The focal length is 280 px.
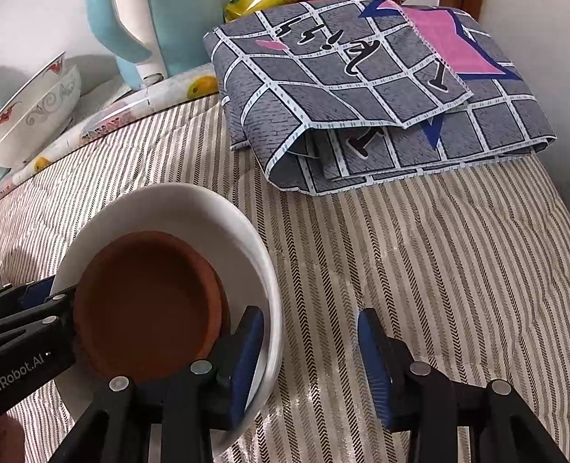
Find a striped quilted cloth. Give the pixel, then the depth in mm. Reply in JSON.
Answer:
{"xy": [441, 297], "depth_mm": 136}

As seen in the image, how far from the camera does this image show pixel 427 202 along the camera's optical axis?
0.165 meters

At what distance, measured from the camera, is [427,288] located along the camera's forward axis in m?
0.140

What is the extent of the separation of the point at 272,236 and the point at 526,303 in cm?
16.9

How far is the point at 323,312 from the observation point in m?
0.143

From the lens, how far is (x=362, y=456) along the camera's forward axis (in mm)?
103

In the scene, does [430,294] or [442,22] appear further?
[442,22]

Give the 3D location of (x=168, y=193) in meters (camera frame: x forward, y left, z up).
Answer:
(0.122, 0.054, 0.018)

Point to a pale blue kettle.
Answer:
(154, 7)

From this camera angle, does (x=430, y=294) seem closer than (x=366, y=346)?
No

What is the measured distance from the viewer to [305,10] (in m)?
0.182

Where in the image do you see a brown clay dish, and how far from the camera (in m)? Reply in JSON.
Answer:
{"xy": [146, 297], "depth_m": 0.115}

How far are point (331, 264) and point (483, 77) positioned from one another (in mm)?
203

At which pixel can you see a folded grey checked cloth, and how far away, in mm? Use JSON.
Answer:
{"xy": [373, 84], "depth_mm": 177}

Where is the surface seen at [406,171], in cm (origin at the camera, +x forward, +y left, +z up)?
(17.6, -8.3, 4.2)

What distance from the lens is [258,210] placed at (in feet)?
0.584

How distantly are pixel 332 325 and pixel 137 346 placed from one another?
9.8 centimetres

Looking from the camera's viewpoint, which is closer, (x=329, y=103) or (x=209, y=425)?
(x=209, y=425)

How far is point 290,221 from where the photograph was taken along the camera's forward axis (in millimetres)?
171

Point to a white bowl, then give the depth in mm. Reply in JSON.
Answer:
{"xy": [196, 211], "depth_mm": 121}

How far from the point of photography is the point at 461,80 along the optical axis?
0.164m

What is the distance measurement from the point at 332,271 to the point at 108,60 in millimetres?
488
